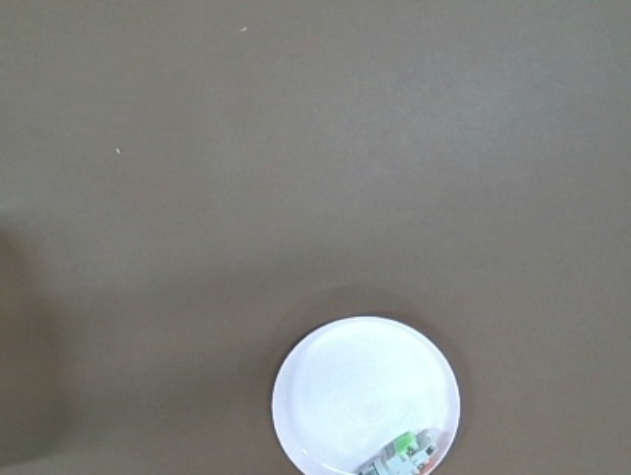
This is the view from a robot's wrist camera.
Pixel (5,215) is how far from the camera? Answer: Looks like 0.626 meters.
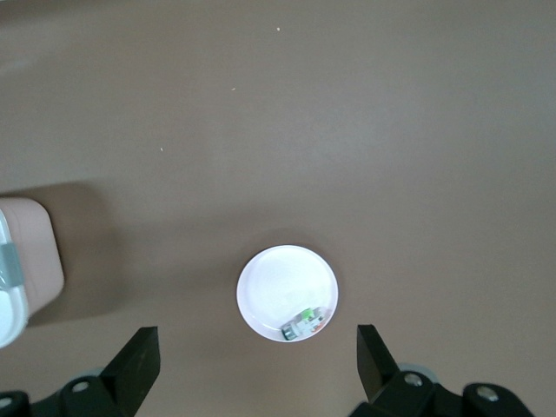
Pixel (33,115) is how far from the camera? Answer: Looks like 0.597 meters.
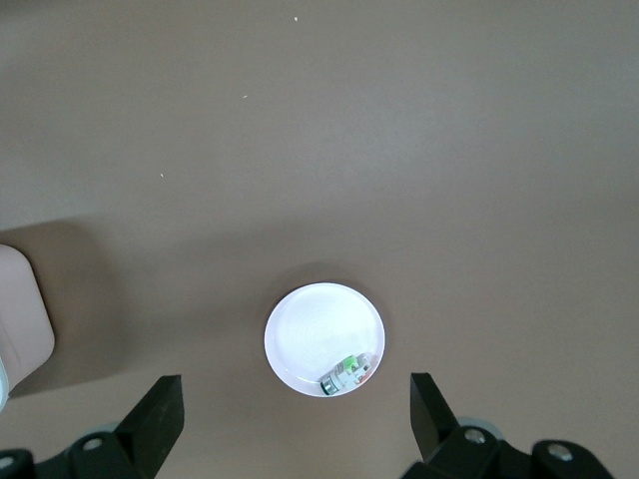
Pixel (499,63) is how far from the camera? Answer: Looks like 0.551 meters.
